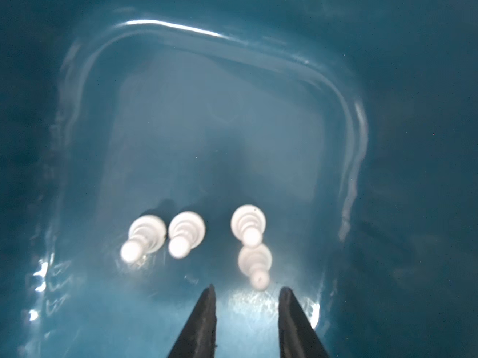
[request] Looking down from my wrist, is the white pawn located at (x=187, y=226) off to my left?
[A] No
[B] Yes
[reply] [B] Yes
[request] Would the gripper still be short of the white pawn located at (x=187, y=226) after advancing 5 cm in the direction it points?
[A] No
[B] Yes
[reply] [A] No
